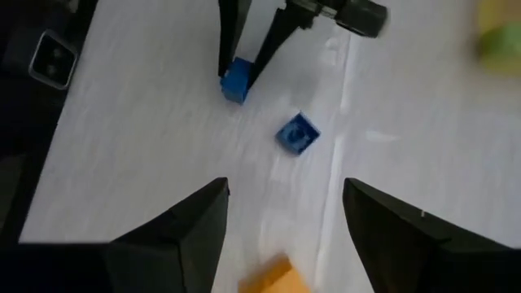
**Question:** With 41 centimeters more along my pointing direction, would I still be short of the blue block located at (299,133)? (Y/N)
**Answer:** N

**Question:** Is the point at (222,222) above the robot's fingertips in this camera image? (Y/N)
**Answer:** N

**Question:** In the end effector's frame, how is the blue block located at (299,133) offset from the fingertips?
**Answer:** right 3.0 centimeters; down 2.8 centimeters; forward 16.5 centimeters

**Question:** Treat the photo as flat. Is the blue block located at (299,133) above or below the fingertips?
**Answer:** above

